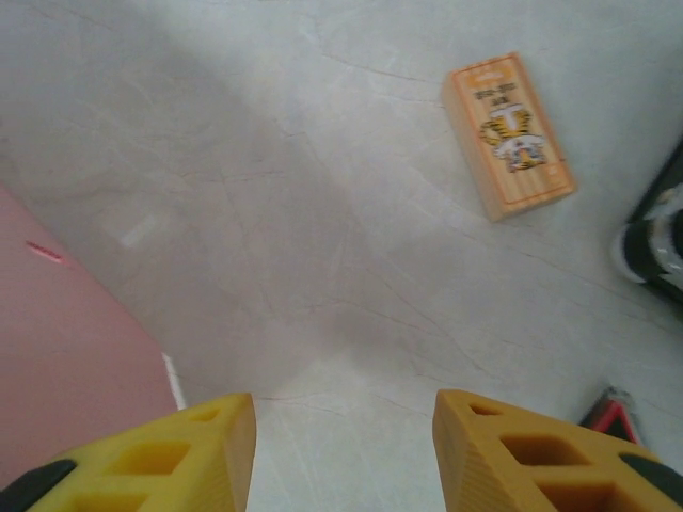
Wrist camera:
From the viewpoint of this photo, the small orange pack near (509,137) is 0.156 metres away.
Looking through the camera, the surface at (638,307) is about 0.158 metres away.
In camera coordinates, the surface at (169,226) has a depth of 0.168 metres.
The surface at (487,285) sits 0.161 metres from the camera.
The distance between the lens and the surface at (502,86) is 0.159 metres.
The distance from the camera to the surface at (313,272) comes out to 0.163 metres.
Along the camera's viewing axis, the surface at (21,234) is 0.168 metres out.
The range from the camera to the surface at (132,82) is 0.179 metres.
